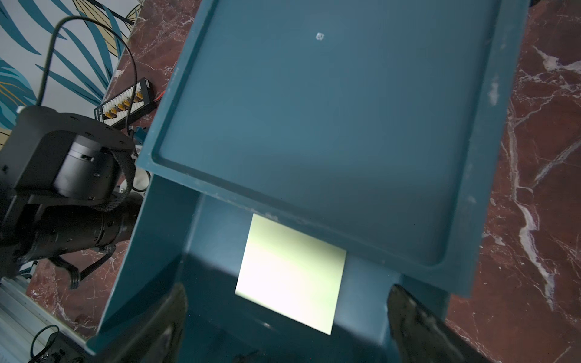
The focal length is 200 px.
the drawer at pixel column 313, row 109 less than 16 cm from the end effector fingertips
Reply YES or NO.
Answer:
YES
